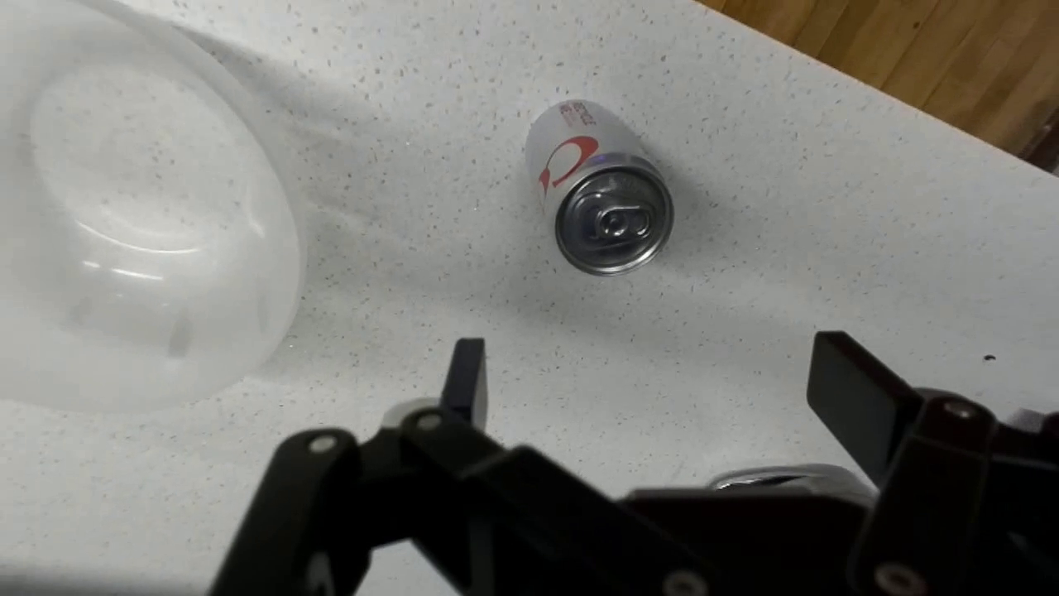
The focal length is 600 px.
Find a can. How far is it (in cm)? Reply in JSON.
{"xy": [601, 189], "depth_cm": 25.5}
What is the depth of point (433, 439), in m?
0.11
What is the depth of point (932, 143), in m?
0.38
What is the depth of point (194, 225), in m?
0.35
